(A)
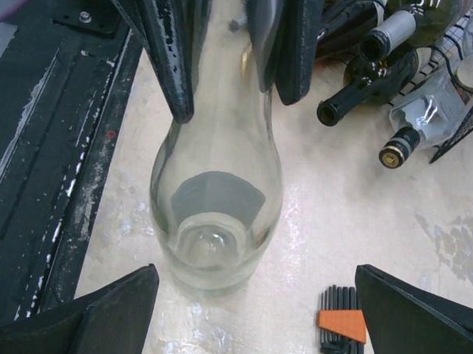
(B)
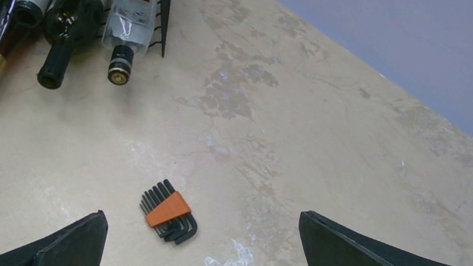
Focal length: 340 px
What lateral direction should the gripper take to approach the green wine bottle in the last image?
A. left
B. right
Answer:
A.
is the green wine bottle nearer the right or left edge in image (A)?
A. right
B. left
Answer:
A.
